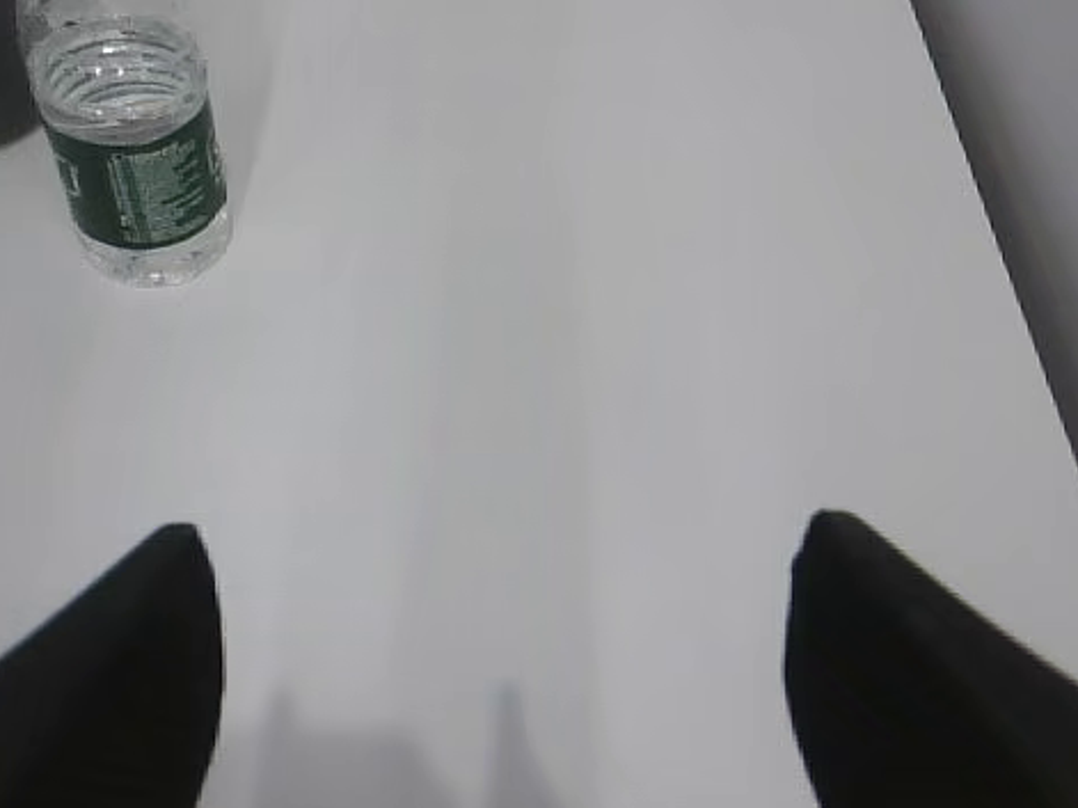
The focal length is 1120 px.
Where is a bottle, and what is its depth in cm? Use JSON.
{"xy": [115, 62], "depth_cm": 39.5}
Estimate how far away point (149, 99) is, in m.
0.41
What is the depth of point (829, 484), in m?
0.43
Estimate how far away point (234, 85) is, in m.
0.56
